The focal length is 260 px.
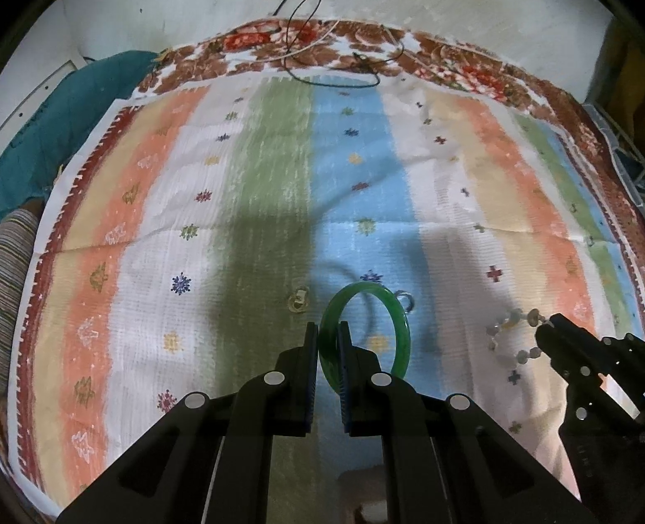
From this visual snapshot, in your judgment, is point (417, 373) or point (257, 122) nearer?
point (417, 373)

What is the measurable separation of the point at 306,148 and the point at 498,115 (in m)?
0.49

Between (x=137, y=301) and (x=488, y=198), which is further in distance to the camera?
(x=488, y=198)

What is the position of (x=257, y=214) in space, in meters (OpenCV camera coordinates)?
(-0.070, -0.052, 0.266)

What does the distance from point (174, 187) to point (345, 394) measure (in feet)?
1.06

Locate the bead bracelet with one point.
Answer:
(511,339)

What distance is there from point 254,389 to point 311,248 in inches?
7.27

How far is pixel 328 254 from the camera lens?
24.6 cm

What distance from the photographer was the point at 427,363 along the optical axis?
7.84 inches

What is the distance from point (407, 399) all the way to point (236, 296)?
0.619ft

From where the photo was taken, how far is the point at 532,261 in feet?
0.81

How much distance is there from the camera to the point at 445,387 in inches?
7.40

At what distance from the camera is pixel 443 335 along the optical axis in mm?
210

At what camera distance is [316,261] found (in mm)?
242

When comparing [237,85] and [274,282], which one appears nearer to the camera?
[274,282]

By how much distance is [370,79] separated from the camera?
43.3cm

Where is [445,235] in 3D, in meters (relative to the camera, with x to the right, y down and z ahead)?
(0.135, -0.030, 0.256)

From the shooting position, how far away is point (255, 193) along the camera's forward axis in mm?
279

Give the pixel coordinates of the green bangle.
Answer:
(399, 327)
